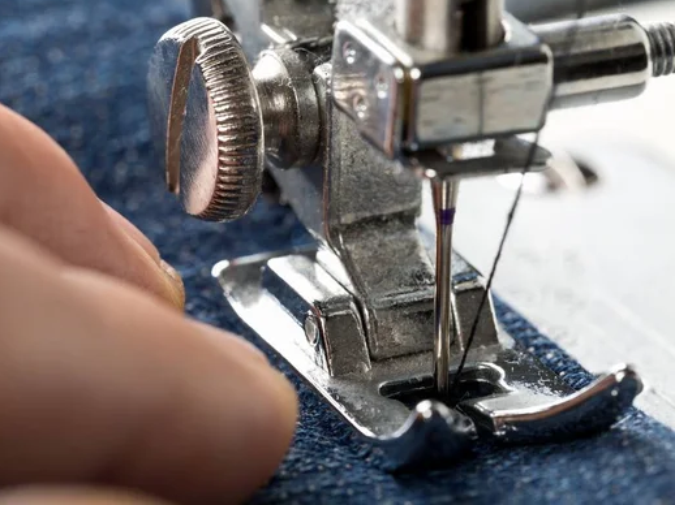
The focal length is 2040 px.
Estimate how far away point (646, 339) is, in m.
0.16
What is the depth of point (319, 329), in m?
0.14
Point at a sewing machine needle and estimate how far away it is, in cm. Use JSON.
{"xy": [442, 277], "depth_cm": 13.5}
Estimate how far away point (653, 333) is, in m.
0.16
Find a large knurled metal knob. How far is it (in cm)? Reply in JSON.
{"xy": [206, 120], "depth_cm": 14.1}
